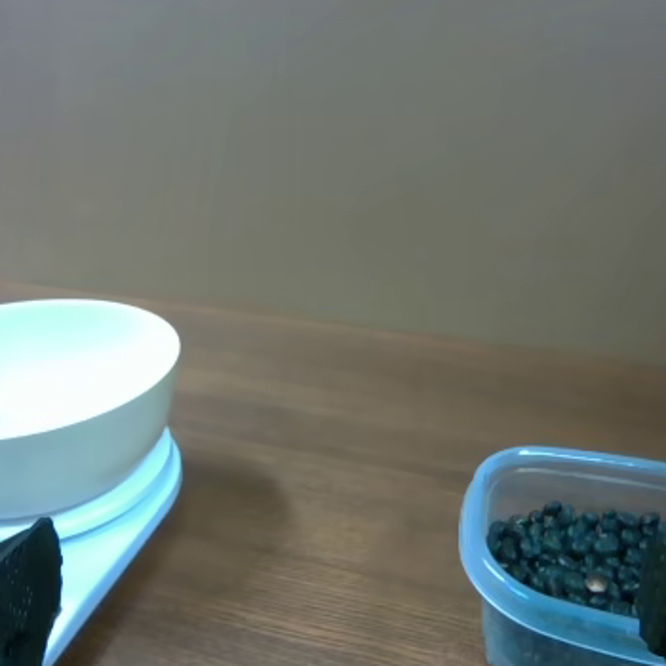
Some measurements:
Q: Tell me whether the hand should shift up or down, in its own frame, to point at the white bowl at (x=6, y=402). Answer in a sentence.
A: In the gripper's frame, the vertical direction toward the white bowl at (x=6, y=402) is down.
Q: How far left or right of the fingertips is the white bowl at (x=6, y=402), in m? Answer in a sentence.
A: For the fingers to line up with the white bowl, the hand should shift 0.229 meters left.
